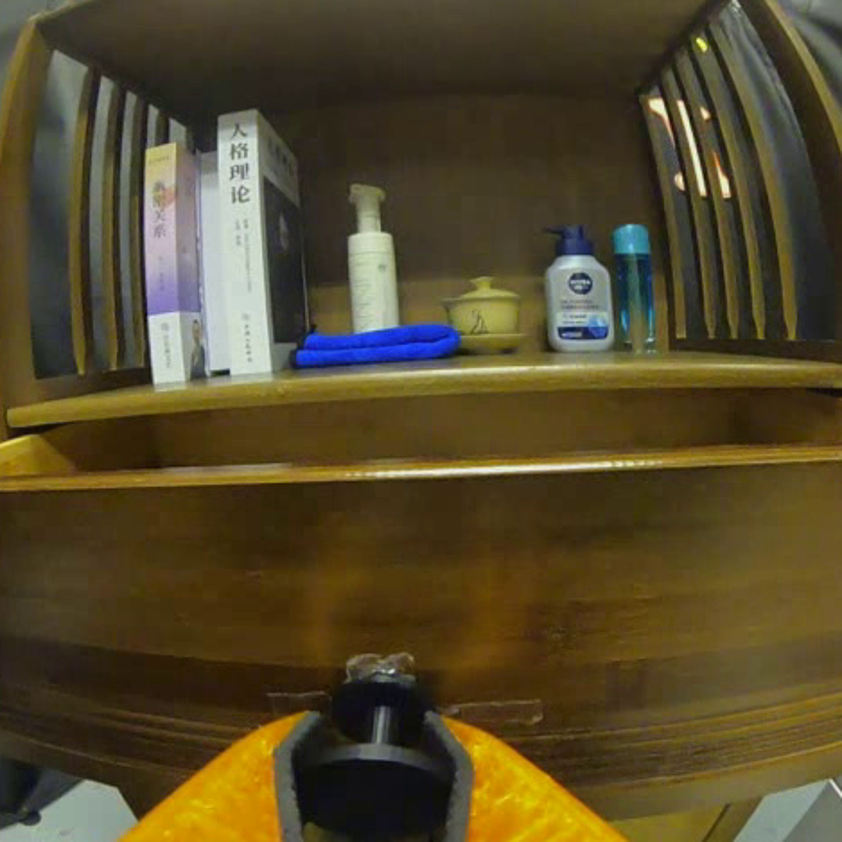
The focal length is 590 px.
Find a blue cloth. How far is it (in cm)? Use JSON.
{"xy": [331, 349], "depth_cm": 46.4}
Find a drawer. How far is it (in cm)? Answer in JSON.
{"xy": [713, 587], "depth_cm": 13.1}
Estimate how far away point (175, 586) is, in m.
0.142
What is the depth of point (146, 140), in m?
0.468
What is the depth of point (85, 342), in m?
0.408
